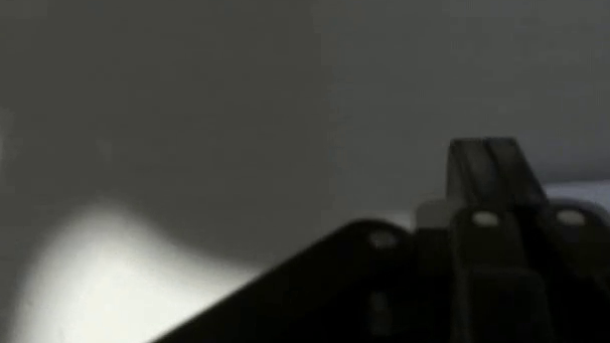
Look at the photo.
Query: Next, the distance between point (436, 35) and point (339, 182). Answer in centimeters. Return JSON.
Result: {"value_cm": 7.7}
Query: Next, the distance between point (523, 164) and point (140, 7). Answer in centimeters. Return JSON.
Result: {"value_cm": 24.2}
Query: Next, the distance between point (168, 118) and point (286, 57). Answer in centimeters. Return JSON.
Result: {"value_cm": 5.6}
Query: Report the depth value at point (339, 182). Answer in centimeters. Return JSON.
Result: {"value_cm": 28.3}
Query: Given point (168, 118) and point (523, 164), return the one closer to the camera. Return JSON.
Result: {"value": "point (523, 164)"}
Query: What's the distance from my viewpoint to point (436, 35) (centimeters)? Return JSON.
Result: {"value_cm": 30.4}
Query: Give the depth of point (140, 7) relative to the camera. Answer in centimeters. Return JSON.
Result: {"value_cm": 34.7}
